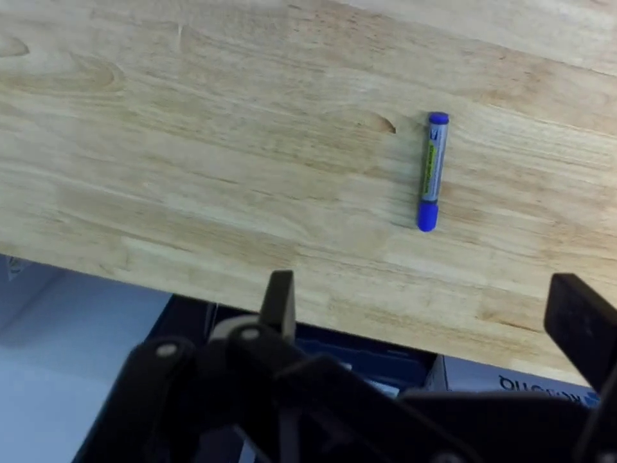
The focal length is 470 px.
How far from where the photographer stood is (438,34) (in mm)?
425

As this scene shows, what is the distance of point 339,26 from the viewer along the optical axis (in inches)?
17.09

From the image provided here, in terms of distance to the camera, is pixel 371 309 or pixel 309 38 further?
pixel 371 309

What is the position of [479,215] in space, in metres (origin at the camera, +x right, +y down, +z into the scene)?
(0.189, -0.018, 0.510)

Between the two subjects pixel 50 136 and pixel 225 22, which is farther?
pixel 50 136

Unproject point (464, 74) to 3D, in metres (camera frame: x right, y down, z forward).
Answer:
(0.148, -0.148, 0.440)

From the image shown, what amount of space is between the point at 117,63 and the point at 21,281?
0.884 meters

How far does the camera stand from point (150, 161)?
1.740 feet

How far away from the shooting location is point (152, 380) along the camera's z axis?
0.325 feet

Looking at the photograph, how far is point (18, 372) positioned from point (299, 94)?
994 millimetres

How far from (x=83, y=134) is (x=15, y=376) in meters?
0.808

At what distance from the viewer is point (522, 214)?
0.502 meters

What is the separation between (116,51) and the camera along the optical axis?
47.5cm

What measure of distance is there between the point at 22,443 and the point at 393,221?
3.000 ft

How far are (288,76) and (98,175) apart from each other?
25.1cm

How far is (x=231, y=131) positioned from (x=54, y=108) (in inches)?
7.42

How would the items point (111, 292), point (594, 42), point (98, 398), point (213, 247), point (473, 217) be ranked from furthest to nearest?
point (111, 292) → point (98, 398) → point (213, 247) → point (473, 217) → point (594, 42)

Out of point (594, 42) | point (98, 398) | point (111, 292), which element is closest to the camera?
point (594, 42)

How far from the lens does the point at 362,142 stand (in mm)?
486

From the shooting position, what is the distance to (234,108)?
0.487 meters

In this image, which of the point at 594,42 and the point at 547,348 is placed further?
the point at 547,348

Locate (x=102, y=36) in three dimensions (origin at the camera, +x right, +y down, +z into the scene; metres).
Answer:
(-0.198, -0.189, 0.470)

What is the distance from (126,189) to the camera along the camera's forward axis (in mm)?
553
